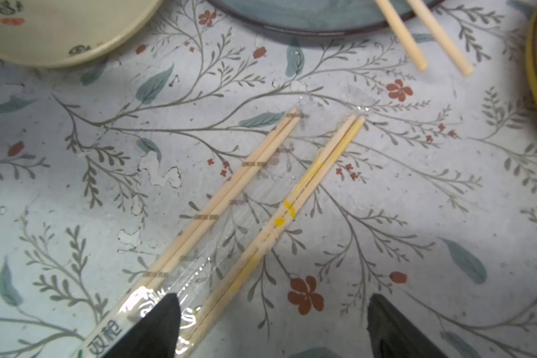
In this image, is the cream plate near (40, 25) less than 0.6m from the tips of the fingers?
yes

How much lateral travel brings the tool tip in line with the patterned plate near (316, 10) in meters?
Close to 0.023m to the right.

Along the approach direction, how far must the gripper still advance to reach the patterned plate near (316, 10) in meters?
Roughly 0.100m ahead of the tips.

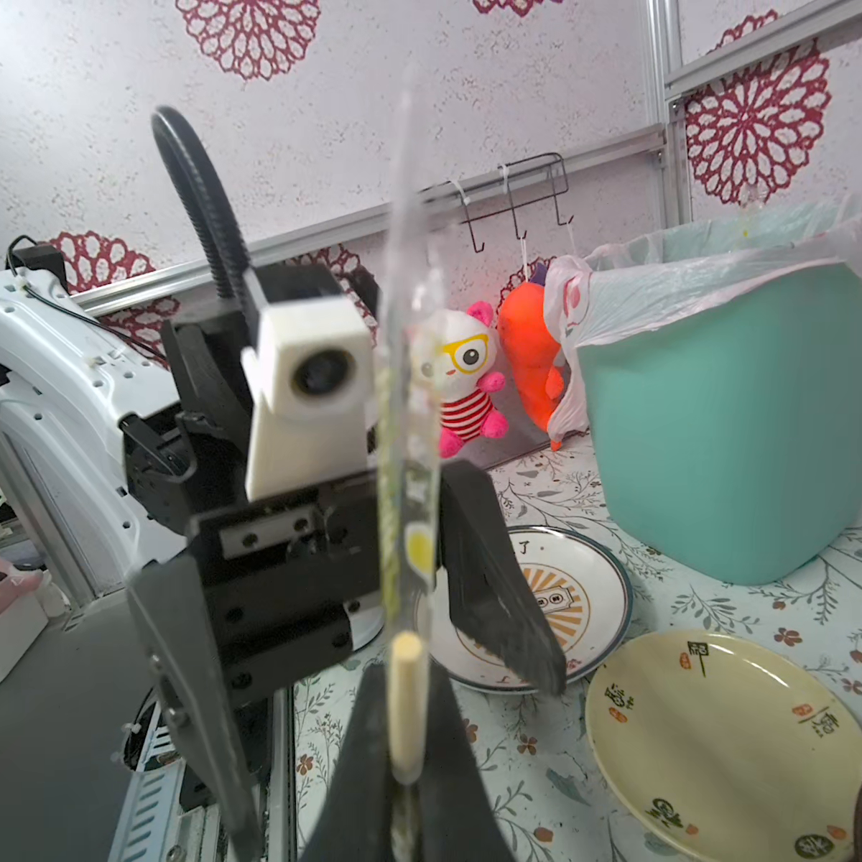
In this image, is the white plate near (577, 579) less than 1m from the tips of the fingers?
yes

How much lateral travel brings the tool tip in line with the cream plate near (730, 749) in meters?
Close to 0.203m to the right.

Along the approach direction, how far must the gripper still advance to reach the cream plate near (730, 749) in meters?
Roughly 0.125m ahead of the tips.

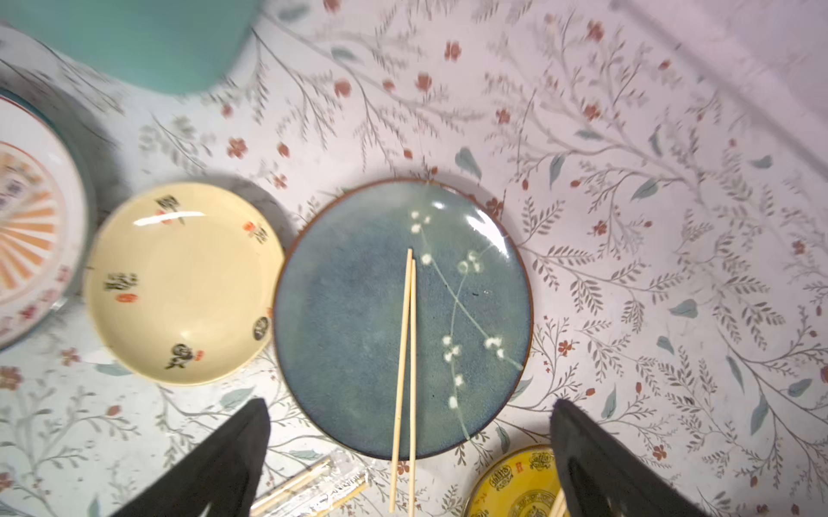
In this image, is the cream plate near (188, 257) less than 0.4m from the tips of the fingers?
yes

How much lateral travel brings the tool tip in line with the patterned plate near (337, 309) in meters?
Close to 0.065m to the left.

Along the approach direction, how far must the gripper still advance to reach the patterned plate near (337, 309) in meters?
Roughly 0.140m ahead of the tips.

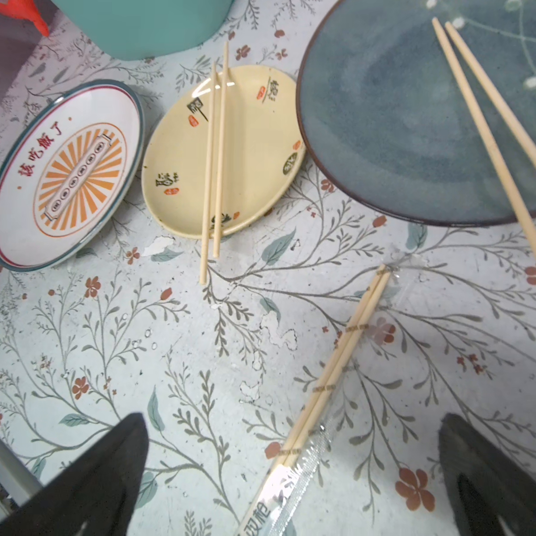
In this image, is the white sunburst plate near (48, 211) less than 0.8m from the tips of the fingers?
yes

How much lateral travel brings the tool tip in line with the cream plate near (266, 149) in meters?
Close to 0.025m to the left.

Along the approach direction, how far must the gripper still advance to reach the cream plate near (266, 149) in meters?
Roughly 0.196m ahead of the tips.

